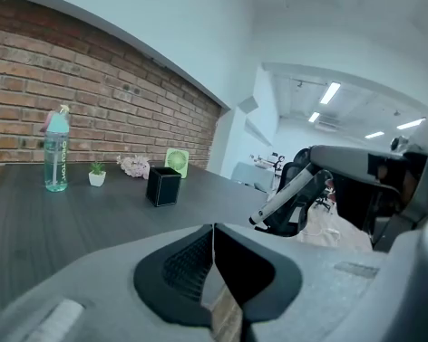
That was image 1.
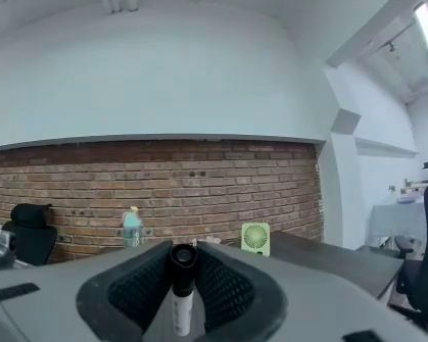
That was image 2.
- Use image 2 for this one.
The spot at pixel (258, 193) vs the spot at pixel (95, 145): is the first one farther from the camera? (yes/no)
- yes
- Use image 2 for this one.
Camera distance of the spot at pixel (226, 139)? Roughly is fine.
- 1093 mm
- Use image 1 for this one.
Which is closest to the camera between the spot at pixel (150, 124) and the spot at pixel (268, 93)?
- the spot at pixel (150, 124)
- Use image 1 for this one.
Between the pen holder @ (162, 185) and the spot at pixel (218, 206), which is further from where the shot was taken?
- the spot at pixel (218, 206)
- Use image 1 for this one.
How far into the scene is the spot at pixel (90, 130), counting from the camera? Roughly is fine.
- 547 mm
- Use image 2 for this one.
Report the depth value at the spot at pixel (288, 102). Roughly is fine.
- 1158 mm
